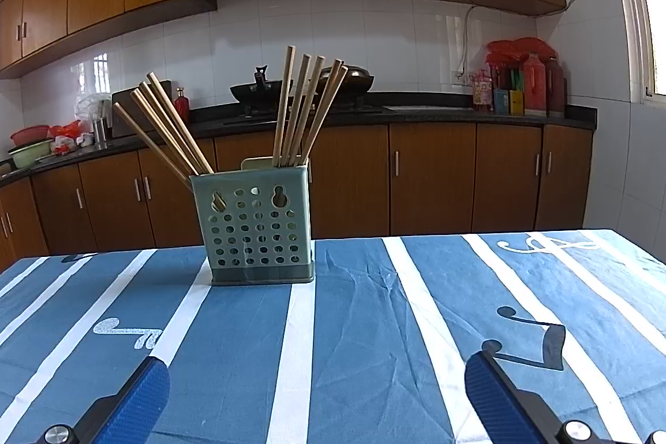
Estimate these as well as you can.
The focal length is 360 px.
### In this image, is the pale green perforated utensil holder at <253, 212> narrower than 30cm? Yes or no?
yes

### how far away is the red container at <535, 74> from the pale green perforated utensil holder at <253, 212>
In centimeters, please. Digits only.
186.5

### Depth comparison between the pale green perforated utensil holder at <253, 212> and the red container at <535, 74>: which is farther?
red container

